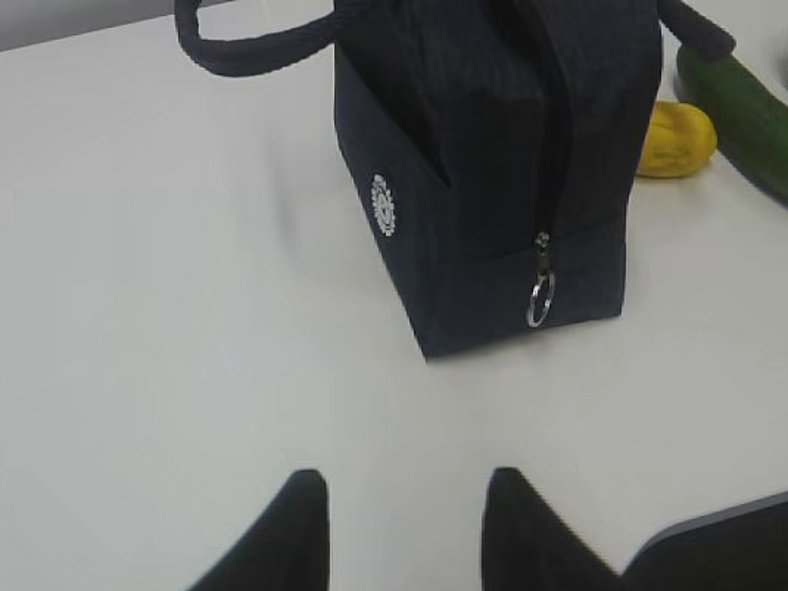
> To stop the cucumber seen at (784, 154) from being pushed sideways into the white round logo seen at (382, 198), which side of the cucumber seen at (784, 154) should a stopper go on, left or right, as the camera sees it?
left
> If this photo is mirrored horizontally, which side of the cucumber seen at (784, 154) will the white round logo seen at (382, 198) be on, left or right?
right
